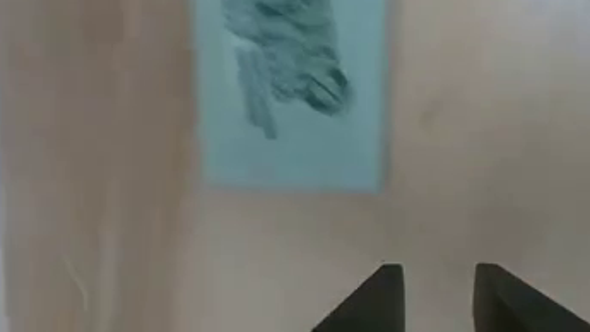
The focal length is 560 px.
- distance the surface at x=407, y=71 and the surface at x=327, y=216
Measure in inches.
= 1.3
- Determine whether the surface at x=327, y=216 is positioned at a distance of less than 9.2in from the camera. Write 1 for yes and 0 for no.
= 1
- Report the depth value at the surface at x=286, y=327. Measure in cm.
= 12.4
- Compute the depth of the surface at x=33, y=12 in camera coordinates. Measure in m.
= 0.114
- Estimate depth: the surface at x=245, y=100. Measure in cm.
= 11.2
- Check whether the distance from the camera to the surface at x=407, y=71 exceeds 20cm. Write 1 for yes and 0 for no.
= 0
